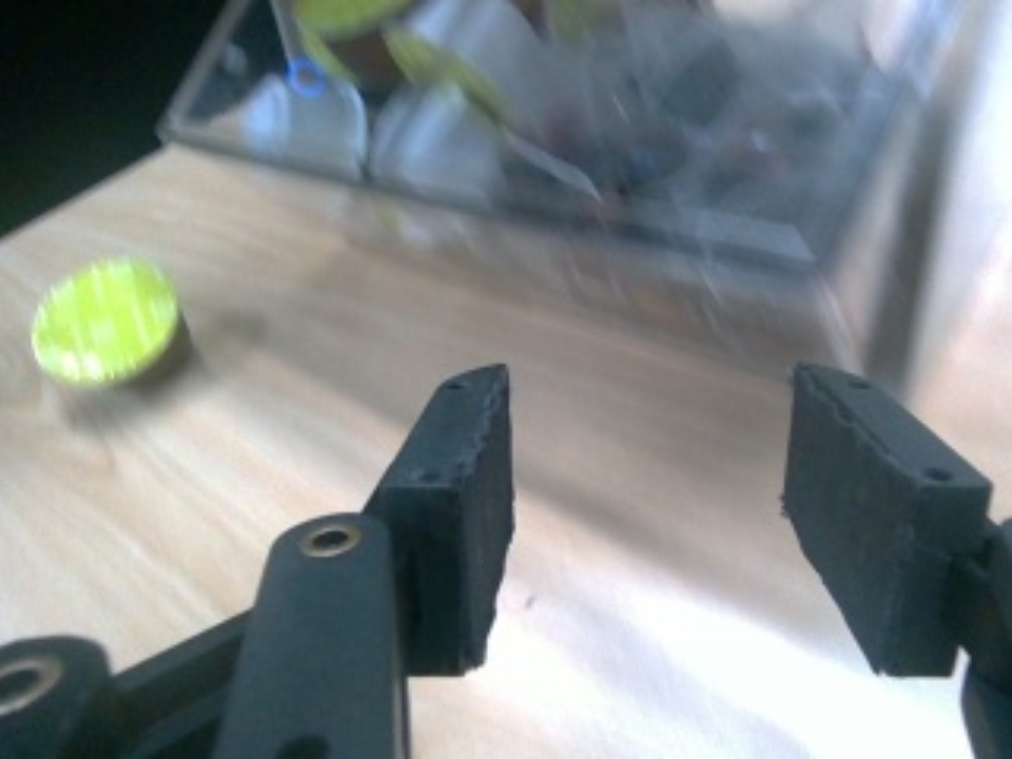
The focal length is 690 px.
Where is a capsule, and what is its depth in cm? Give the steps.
Location: (109, 320)
Endpoints: (33, 342), (178, 306)
Size in pixels = sqrt((178 - 33)^2 + (342 - 306)^2) = 149 px
Real size: about 5.4 cm
Depth = focal length * real size / size in pixels = 690 * 5.4 / 149 = 25.0 cm
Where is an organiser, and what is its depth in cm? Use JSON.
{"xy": [589, 143], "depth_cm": 17.4}
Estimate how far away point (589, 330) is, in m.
0.244
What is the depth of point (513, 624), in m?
0.171
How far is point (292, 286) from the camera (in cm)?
31.3
